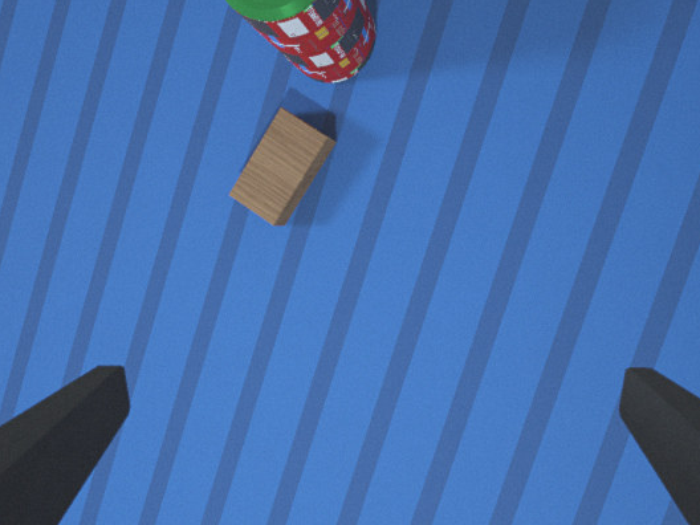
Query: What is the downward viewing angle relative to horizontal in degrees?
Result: 76
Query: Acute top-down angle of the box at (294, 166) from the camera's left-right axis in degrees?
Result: 57
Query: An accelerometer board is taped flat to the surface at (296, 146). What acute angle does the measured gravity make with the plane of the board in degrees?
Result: 90
